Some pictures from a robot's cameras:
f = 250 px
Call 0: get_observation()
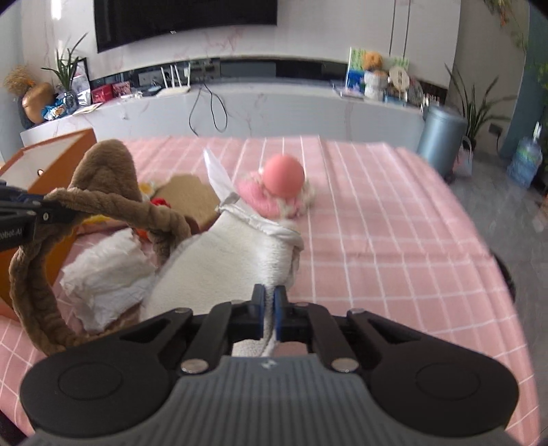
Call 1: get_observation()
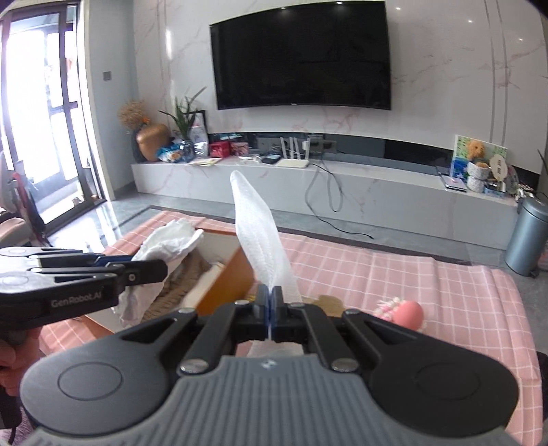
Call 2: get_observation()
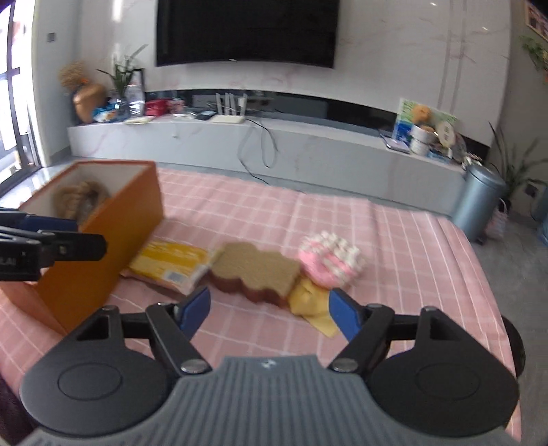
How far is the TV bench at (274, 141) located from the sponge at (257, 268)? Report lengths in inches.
47.4
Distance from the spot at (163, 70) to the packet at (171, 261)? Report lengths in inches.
71.5
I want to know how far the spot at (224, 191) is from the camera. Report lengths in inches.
21.7
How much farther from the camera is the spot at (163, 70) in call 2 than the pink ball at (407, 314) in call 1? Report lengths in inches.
45.6
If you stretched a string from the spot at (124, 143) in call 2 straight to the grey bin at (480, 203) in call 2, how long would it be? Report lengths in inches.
93.6
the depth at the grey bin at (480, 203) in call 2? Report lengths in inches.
40.5
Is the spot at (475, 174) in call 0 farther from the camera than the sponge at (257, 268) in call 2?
yes
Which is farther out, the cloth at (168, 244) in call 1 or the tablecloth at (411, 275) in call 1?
tablecloth
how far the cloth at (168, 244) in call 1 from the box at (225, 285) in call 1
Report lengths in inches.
9.2
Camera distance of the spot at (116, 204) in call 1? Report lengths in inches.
85.7
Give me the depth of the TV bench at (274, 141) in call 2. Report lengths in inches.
55.0
